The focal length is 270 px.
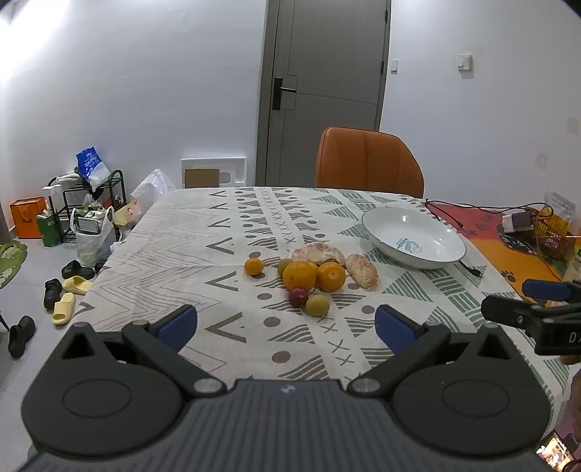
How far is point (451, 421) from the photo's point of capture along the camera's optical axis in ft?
0.134

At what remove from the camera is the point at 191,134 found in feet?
5.392

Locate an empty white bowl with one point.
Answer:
(436, 254)

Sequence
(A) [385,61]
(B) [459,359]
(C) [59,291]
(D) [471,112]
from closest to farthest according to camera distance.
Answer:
(B) [459,359] < (D) [471,112] < (C) [59,291] < (A) [385,61]

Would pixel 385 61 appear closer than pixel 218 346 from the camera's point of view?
No

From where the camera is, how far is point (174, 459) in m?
0.034

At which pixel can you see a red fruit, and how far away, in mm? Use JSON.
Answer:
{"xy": [298, 297], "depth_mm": 314}

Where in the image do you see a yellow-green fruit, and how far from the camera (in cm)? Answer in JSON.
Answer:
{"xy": [317, 305], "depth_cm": 30.4}

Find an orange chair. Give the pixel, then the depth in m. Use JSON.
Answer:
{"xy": [369, 162], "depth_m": 0.975}

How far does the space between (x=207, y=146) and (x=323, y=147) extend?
3.687 ft

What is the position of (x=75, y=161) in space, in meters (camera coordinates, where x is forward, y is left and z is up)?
(1.518, 1.615, 0.617)

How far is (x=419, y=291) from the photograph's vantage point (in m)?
0.363

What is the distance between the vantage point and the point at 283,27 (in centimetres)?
136.8

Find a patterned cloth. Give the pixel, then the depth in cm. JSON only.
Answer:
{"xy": [225, 232], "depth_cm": 45.6}

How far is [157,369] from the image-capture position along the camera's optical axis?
64 mm

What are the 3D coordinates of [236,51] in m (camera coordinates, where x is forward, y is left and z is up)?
(1.413, 0.335, 1.243)

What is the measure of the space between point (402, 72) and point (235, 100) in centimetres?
112.7

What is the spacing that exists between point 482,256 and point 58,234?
8.091 ft

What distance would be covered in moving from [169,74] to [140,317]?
1.756 m

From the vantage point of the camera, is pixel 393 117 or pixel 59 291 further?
pixel 393 117

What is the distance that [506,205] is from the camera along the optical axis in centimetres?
82.9

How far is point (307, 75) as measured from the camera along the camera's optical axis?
1566 millimetres
